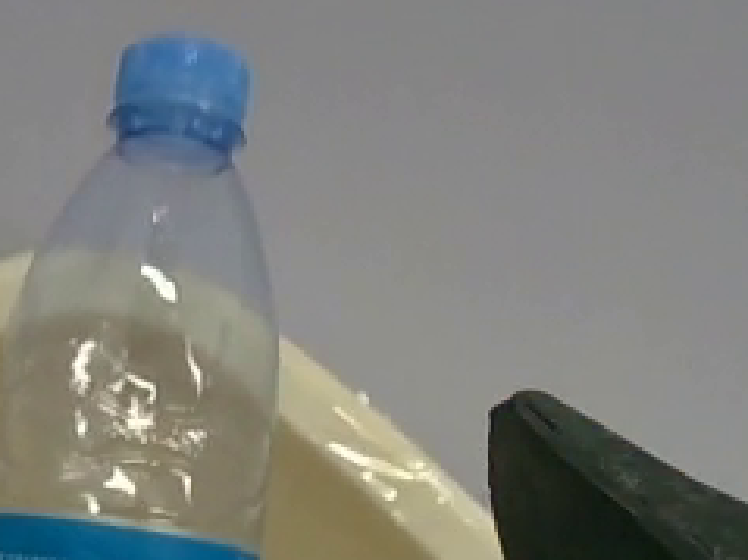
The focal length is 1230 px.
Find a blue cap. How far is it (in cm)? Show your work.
Location: (179, 82)
Edge pixels: (118, 81), (248, 97)
Size in the image = √((248 − 118)² + (97 − 81)²) = 131 px
Physical size ≈ 3.1 cm
Distance from the camera = focal length × physical size ÷ size in the image = 1230 × 3.1 ÷ 131 = 29.1 cm
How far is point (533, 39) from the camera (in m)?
0.492
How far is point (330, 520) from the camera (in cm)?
31.7
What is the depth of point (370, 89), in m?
0.527
